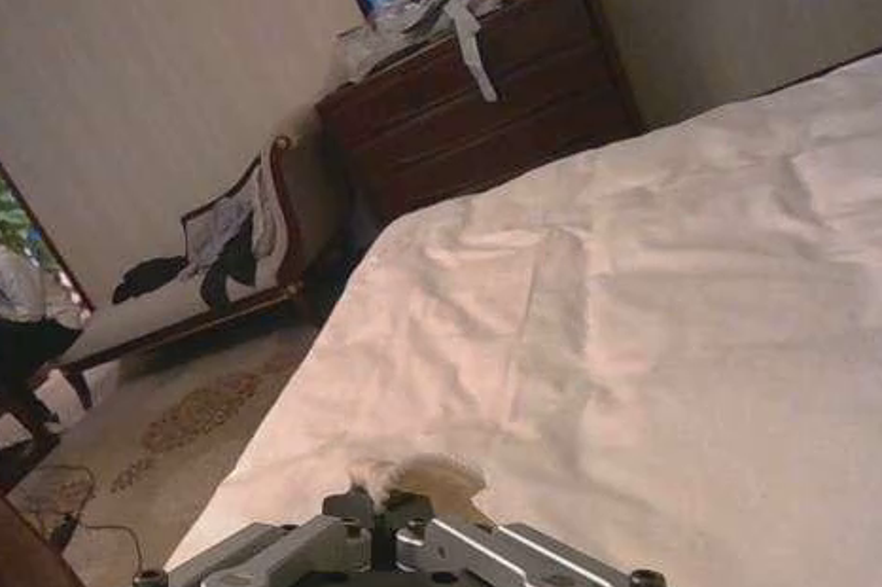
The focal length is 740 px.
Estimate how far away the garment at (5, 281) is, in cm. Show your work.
Real span ≈ 33.4 cm
Edges: (3, 316), (7, 250)
Span in the image = √((7 - 3)² + (316 - 250)²) = 66 px
Depth = focal length × real span / span in the image = 740 × 33.4 / 66 = 374.5 cm
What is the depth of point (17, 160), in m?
4.39
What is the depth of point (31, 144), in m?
4.32
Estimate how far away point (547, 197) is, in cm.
141.4
